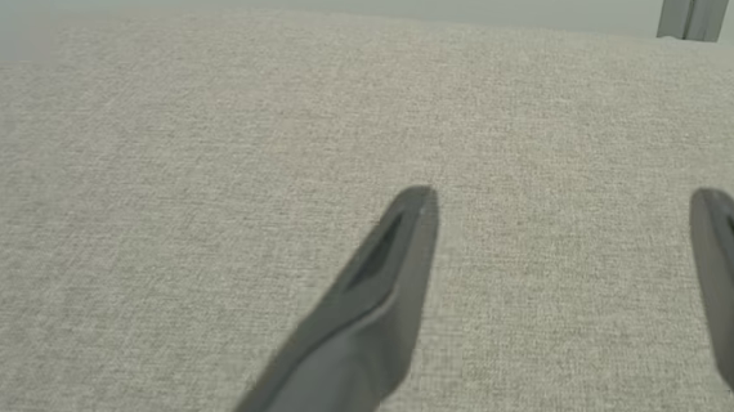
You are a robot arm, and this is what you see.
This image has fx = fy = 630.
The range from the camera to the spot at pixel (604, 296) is 0.212 m.
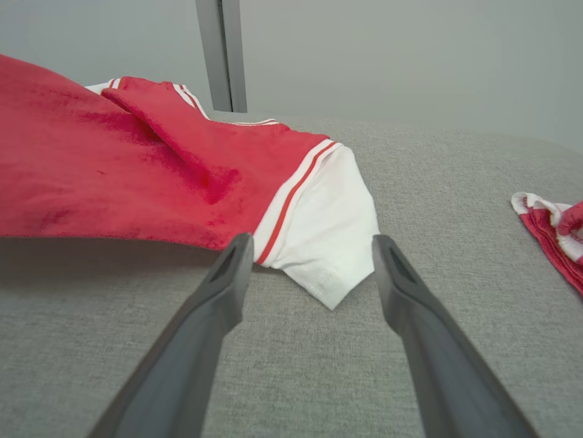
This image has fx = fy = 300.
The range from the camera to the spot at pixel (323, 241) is 0.176 m.
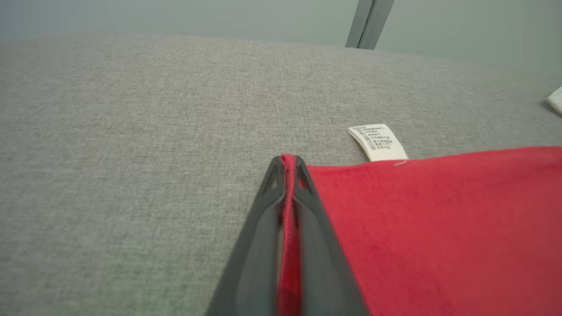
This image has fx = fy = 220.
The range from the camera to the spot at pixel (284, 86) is 0.153 m.
